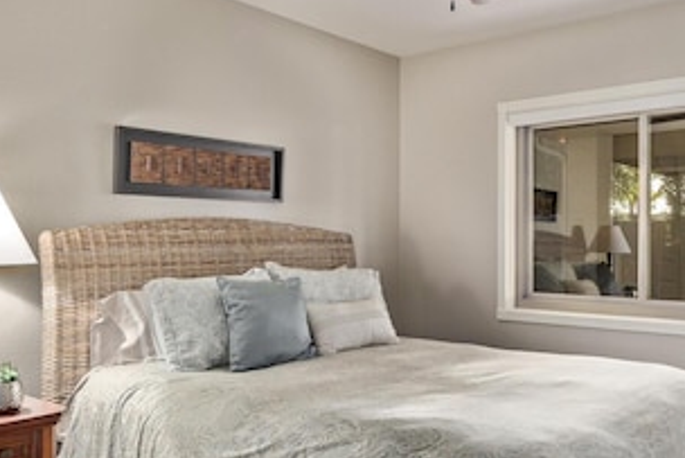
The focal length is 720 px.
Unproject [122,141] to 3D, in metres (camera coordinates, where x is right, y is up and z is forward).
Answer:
(-0.96, 0.39, 3.43)

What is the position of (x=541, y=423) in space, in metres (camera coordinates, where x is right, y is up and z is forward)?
(0.55, -0.53, 1.90)

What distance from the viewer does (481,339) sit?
4334 millimetres

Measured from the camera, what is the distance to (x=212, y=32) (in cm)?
379

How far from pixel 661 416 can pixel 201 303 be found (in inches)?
72.0

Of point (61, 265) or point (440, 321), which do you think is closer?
point (61, 265)

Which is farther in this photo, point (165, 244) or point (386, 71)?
point (386, 71)

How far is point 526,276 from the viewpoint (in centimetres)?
430

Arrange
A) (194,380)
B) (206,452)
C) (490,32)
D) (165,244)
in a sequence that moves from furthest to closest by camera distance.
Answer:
1. (490,32)
2. (165,244)
3. (194,380)
4. (206,452)

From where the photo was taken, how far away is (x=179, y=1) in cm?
366

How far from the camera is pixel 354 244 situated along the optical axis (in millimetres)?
4514

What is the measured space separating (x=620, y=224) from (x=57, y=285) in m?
2.83

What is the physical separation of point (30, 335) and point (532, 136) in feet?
9.36

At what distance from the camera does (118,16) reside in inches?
135

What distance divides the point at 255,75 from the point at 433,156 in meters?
1.29

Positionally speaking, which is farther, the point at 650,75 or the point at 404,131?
the point at 404,131

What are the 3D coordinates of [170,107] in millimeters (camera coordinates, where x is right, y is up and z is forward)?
(-799, 581, 3609)

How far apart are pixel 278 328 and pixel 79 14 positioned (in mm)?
1604

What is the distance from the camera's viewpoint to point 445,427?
6.19 feet

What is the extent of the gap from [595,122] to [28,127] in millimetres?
2845

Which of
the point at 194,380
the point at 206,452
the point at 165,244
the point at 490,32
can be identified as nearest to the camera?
the point at 206,452

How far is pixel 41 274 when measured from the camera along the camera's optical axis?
3.12 metres

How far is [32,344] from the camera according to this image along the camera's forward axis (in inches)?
124
